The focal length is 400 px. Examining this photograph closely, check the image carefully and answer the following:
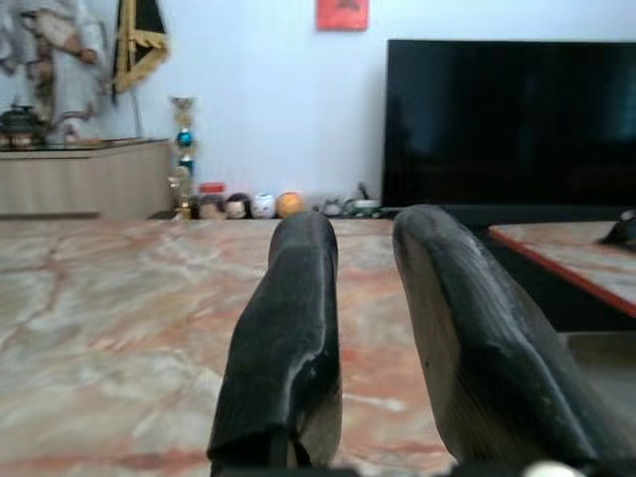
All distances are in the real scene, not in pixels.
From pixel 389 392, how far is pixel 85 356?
318mm

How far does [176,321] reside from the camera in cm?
49.7

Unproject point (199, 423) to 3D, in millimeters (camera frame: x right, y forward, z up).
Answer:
(-97, 327, -157)

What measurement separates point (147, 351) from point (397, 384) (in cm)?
26.8

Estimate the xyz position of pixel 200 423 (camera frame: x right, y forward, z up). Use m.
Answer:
(-0.096, 0.327, -0.157)

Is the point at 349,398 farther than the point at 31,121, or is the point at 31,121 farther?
the point at 31,121

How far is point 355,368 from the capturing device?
40.1 cm

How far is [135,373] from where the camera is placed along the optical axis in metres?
0.393

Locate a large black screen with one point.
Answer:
[508, 119]

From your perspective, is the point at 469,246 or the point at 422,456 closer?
the point at 469,246

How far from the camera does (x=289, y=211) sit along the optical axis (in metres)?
1.589

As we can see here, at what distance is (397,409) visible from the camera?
34.2cm

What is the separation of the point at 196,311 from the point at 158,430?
0.212m

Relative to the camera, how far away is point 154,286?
1.974 feet

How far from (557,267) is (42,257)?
0.931 meters

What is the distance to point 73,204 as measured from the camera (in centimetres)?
108.4

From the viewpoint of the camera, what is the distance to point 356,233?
886 mm

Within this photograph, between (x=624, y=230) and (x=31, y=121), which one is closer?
(x=624, y=230)
